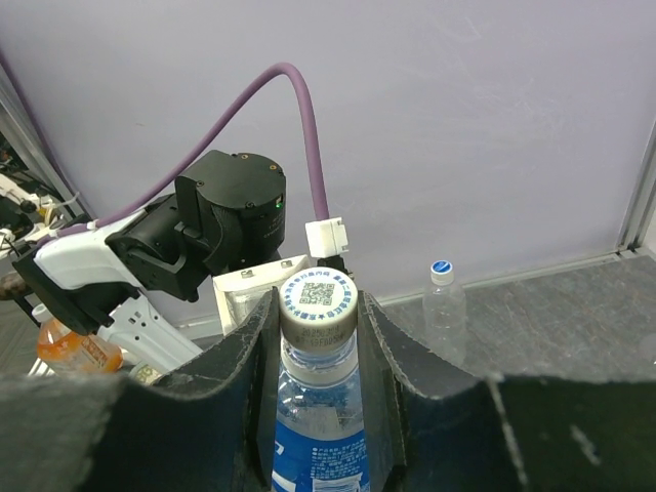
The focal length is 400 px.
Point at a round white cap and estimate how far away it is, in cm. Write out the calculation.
Location: (320, 296)
Edge pixels: (318, 267), (318, 353)
Size in the image = 353 - 267 = 86 px
Real size ~ 3.0 cm
Distance = focal length * real size / size in the image = 400 * 3.0 / 86 = 14.0 cm
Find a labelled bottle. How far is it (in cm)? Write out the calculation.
Location: (443, 333)
Edge pixels: (424, 309), (465, 314)
Size in the image = sqrt((465 - 424)**2 + (314 - 309)**2) = 41 px
Real size ~ 6.1 cm
Distance = focal length * real size / size in the image = 400 * 6.1 / 41 = 59.5 cm
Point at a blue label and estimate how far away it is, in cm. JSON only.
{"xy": [309, 465], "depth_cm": 16.1}
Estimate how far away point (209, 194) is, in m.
0.240
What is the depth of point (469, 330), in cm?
72.6
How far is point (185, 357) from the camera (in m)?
0.516
